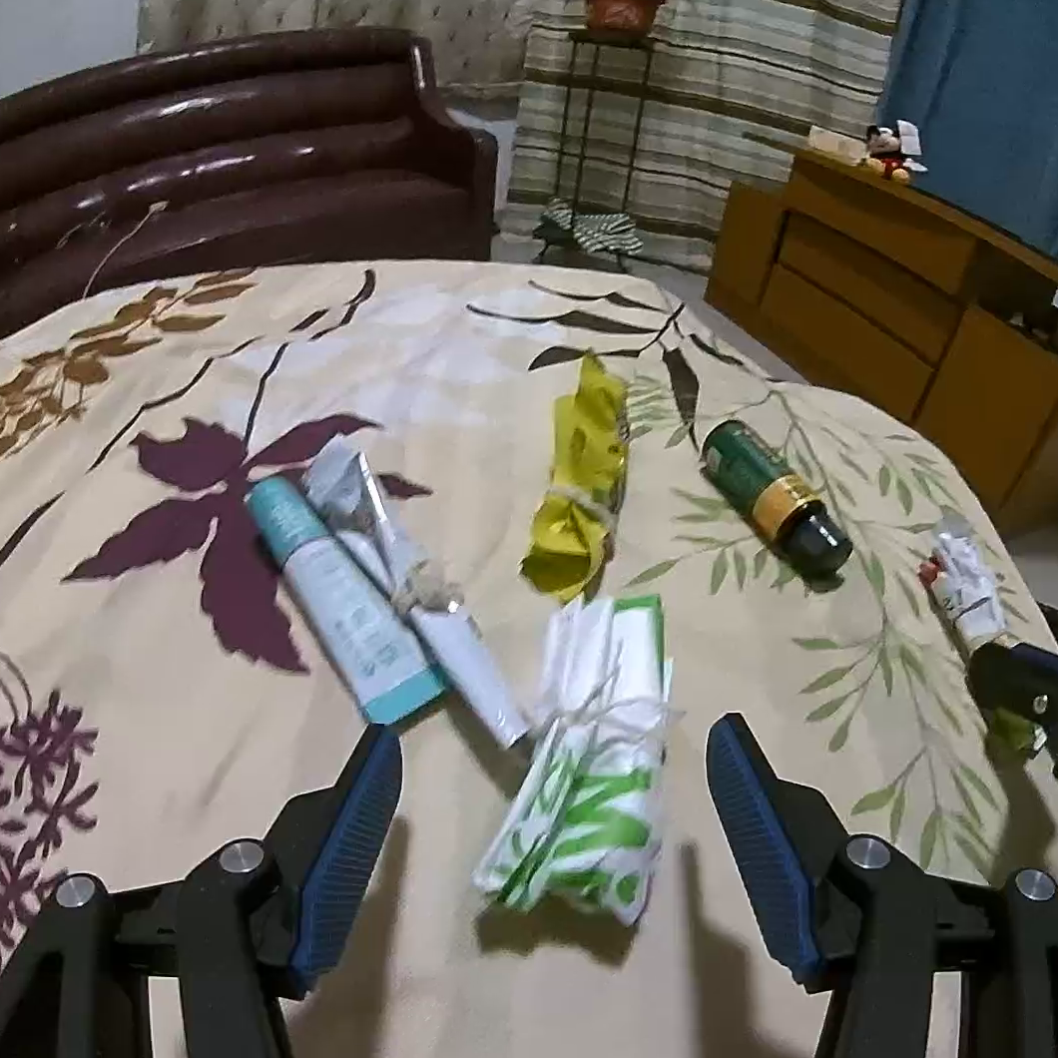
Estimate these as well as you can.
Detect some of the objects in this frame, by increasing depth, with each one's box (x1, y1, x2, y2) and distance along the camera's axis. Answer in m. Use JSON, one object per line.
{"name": "green white wrapped package", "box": [473, 596, 671, 925], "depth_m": 0.104}
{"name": "yellow wrapped package", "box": [521, 354, 627, 605], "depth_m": 0.184}
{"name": "white crumpled plastic packet", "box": [919, 512, 1007, 657], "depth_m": 0.186}
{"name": "dark green bottle", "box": [702, 419, 852, 578], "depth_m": 0.213}
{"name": "Mickey Mouse toy", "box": [863, 120, 927, 183], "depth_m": 1.241}

